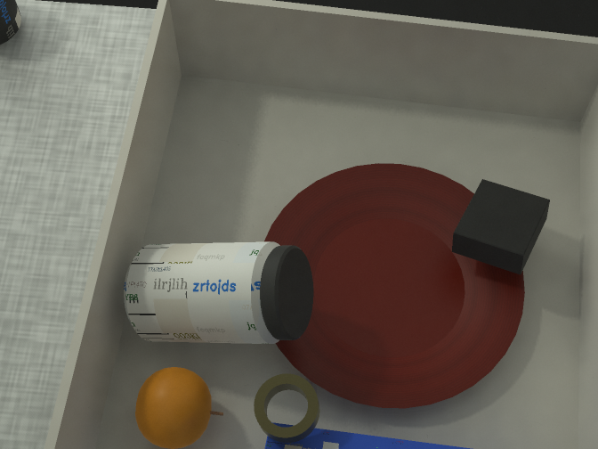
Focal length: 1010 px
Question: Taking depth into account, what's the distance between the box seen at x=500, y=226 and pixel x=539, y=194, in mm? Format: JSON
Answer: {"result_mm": 101}

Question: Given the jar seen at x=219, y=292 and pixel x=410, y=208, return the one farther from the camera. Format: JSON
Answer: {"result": "pixel x=410, y=208"}

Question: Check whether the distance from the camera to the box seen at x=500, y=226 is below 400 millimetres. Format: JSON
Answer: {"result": false}

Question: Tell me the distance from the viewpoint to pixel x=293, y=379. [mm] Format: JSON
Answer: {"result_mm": 737}

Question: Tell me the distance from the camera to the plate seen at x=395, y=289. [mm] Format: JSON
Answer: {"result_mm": 869}

